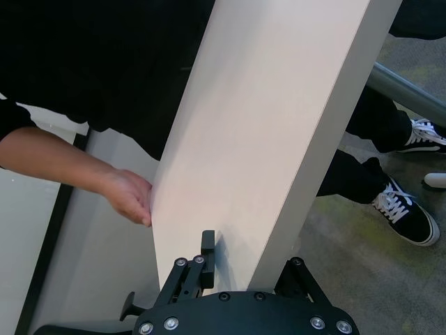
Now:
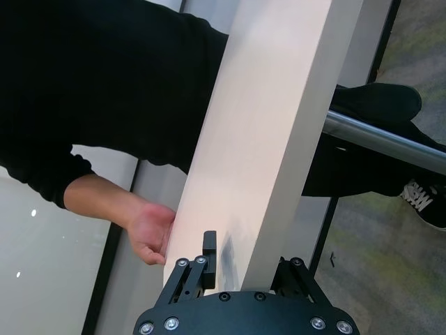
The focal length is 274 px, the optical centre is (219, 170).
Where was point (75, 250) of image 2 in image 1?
[21, 175]
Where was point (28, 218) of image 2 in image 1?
out of view
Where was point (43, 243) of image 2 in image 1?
out of view
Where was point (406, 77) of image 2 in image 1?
hidden
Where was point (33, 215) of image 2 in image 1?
out of view
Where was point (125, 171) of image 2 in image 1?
hidden
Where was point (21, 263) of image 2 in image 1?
out of view
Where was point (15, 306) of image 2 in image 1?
out of view
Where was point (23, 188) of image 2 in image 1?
out of view
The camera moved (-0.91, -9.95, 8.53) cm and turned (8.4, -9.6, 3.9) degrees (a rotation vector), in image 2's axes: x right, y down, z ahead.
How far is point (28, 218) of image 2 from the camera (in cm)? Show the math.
Match in image 1: out of view, so can't triangulate
Estimated depth ~ 113.1 cm
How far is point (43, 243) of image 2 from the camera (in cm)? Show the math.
Match in image 1: out of view, so can't triangulate
Estimated depth ~ 115.5 cm
